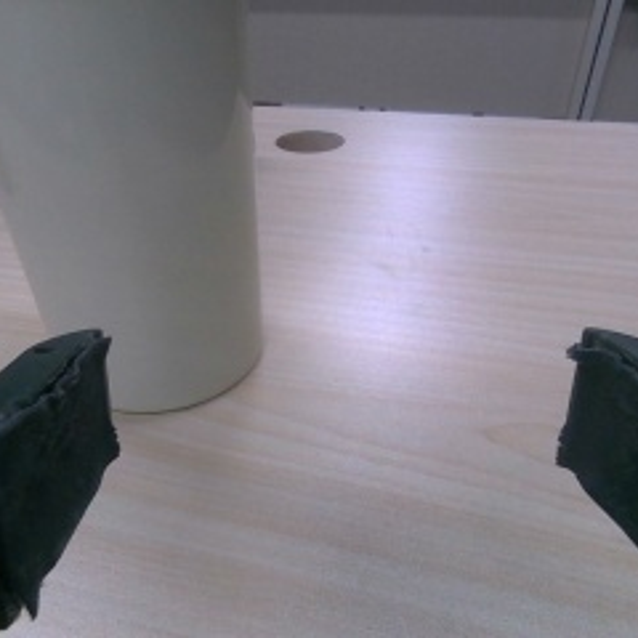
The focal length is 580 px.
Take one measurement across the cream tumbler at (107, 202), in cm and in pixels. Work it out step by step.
Actual size ≈ 7.2 cm
Opposite edges: (0, 208), (255, 196)
Size in the image = √((255 − 0)² + (208 − 196)²) = 255 px
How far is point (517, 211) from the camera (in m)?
0.315
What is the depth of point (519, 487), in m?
0.166
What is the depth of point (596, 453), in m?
0.088
